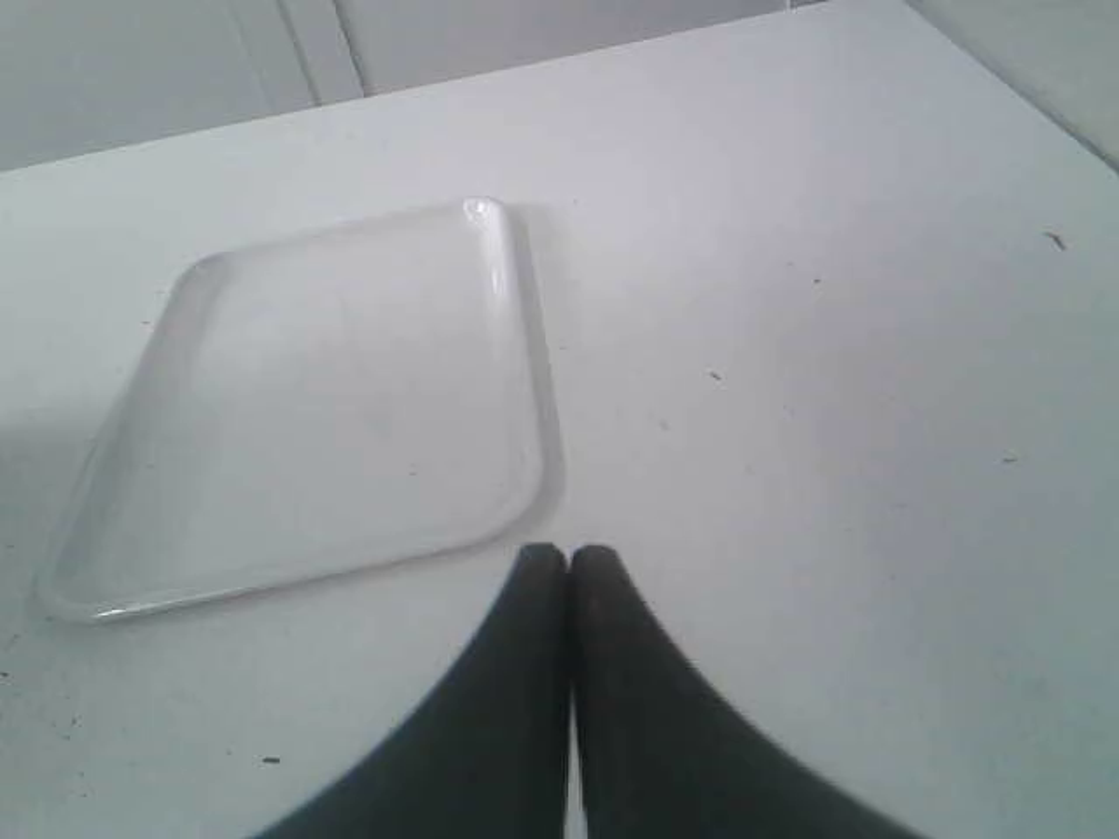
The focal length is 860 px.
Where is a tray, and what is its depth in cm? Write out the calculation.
Location: (317, 401)
Edge pixels: (90, 454), (546, 357)
Apparent size = sqrt((546 - 90)**2 + (454 - 357)**2) = 466 px
Actual size ~ 20.3 cm
Distance from the camera = focal length * actual size / apparent size = 860 * 20.3 / 466 = 37.5 cm
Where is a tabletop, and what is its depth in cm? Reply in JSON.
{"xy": [876, 437], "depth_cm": 30.9}
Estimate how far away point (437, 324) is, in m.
0.41
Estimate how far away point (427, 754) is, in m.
0.07
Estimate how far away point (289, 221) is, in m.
0.51
